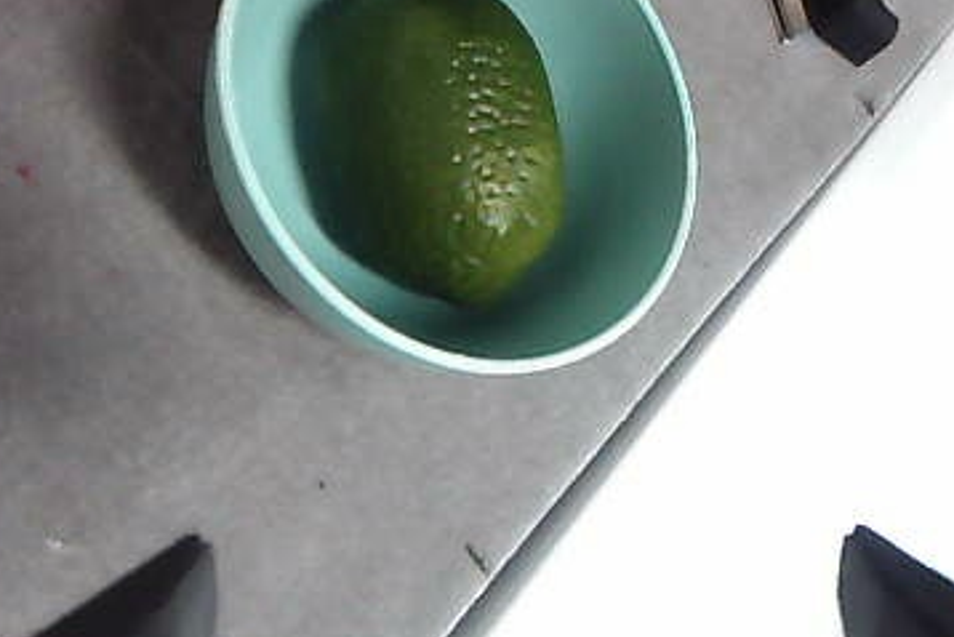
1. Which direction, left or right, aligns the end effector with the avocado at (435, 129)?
left
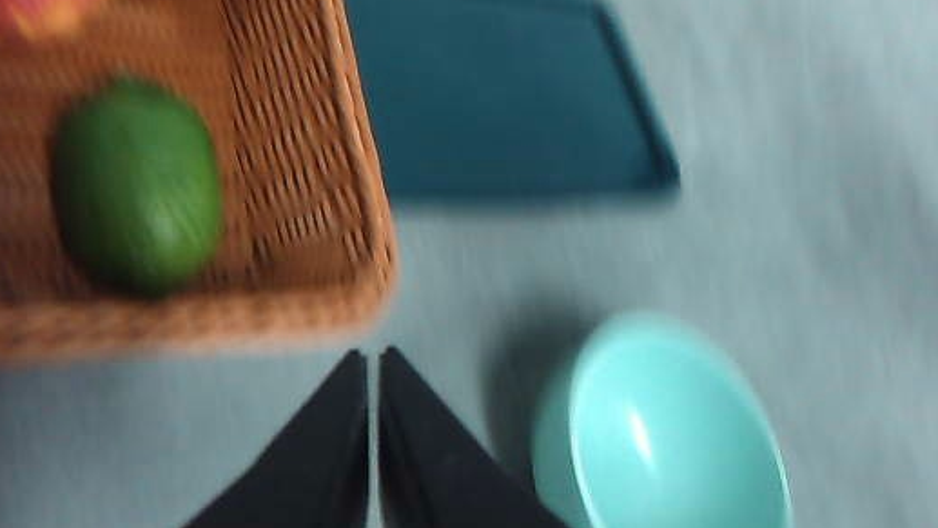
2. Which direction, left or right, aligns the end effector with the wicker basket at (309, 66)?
left
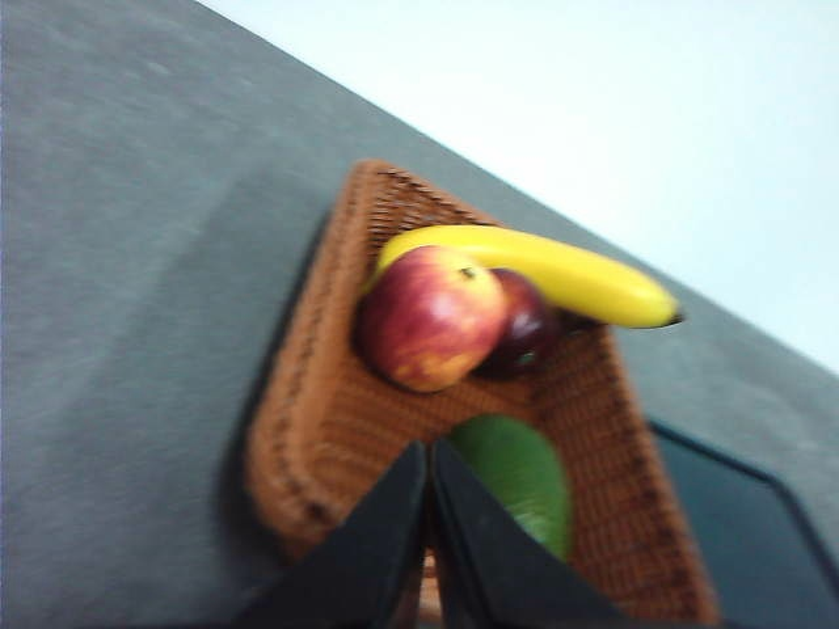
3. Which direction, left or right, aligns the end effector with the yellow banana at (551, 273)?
right
